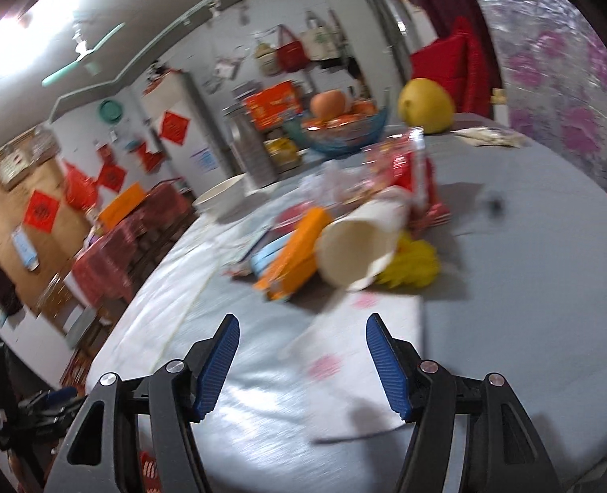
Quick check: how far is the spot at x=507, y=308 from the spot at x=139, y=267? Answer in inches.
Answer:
Roughly 67.6 inches in a straight line.
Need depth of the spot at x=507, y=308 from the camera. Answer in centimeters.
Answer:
It's about 12.1 centimeters away.
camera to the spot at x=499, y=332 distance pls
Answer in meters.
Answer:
0.112 meters.
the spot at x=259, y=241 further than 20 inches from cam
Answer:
nope
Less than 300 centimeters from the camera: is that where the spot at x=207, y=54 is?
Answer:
yep
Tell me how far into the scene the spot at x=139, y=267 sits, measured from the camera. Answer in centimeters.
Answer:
It's 134.3 centimeters away.
